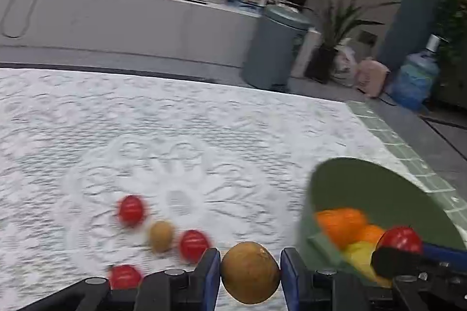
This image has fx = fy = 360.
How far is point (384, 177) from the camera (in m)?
0.416
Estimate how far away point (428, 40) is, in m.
2.545
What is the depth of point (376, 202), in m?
0.426
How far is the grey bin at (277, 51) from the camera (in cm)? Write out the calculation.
Actual size ≈ 24.6 cm
Edges: (251, 39), (297, 56)
Size in the image = sqrt((297 - 251)^2 + (56 - 39)^2) = 49 px
Distance = focal length * actual size / size in the image = 360 * 24.6 / 49 = 180.7 cm
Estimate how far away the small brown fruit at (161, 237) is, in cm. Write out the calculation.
Actual size ≈ 2.9 cm
Edges: (161, 220), (161, 253)
Size in the image = 253 - 220 = 33 px
Distance = focal length * actual size / size in the image = 360 * 2.9 / 33 = 31.6 cm
